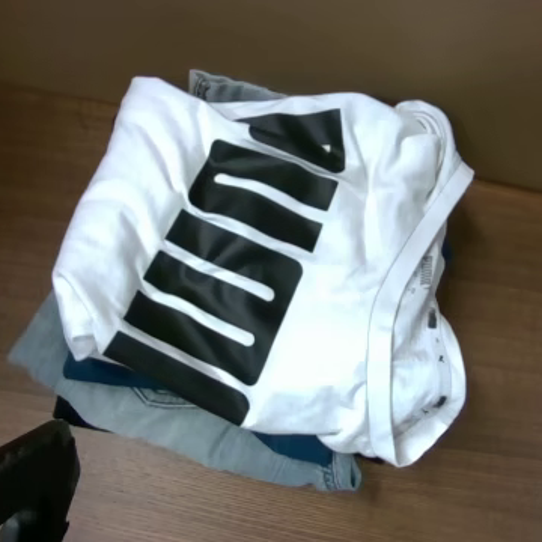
(1) With a tolerance of 9.5 mm, is the gripper pointed at the white garment @ column 337, row 194?
A. Yes
B. No
Solution: B
(2) Say the move that gets the fingers lined up with the blue garment @ column 301, row 446.
A. 9 mm left / 160 mm up
B. 9 mm left / 160 mm down
Solution: B
(3) How far is it, along the gripper's heading, from the fingertips to the white garment @ column 337, row 194?
A. 107 mm
B. 220 mm
C. 25 mm
D. 52 mm
Solution: B
